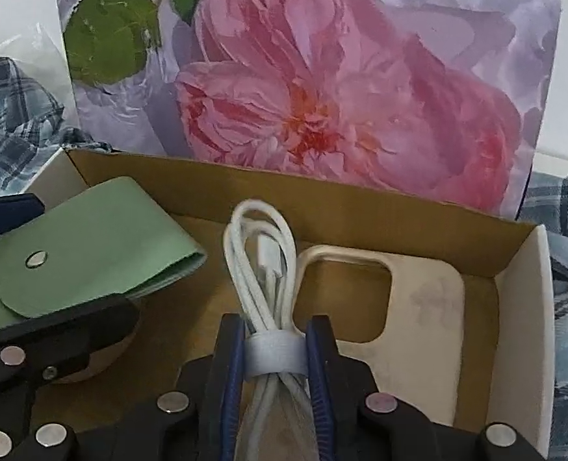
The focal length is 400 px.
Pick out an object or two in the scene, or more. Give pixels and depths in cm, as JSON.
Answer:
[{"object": "case", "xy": [408, 310], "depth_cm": 14.3}]

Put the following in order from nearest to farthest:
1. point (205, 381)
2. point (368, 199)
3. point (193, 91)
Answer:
point (205, 381) < point (368, 199) < point (193, 91)

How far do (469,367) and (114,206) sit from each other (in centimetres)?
15.6

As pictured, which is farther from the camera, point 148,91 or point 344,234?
point 148,91

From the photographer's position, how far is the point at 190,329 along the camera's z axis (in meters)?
0.16

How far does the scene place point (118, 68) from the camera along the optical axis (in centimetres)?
22.4

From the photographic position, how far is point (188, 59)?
0.649ft

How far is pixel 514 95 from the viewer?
0.14 metres

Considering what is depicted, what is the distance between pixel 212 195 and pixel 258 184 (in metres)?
0.03

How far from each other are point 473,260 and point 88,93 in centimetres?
26.3

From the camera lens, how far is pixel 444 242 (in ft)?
0.49

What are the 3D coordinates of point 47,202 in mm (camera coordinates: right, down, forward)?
(-131, -15, 194)

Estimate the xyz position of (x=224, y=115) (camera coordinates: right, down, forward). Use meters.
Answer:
(-0.032, -0.062, 0.208)

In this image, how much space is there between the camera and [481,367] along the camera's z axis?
133 millimetres

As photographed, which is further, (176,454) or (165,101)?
(165,101)

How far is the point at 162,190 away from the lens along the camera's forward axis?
0.19 meters

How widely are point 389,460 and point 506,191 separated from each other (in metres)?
0.14

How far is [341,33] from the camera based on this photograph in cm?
15.6
